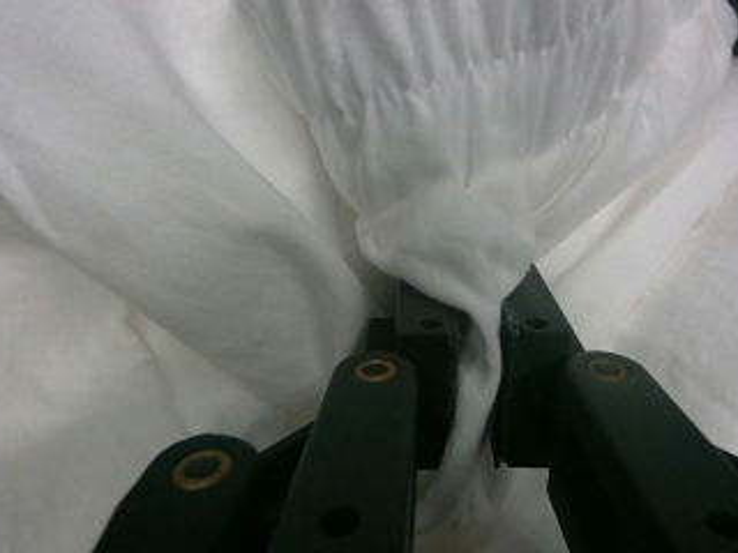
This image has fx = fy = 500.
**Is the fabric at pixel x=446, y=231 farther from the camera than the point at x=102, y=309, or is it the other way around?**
the point at x=102, y=309

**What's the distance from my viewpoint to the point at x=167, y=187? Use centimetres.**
about 10.6 centimetres

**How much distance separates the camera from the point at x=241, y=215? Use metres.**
about 0.106 metres

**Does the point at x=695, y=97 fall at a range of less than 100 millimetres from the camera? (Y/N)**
N

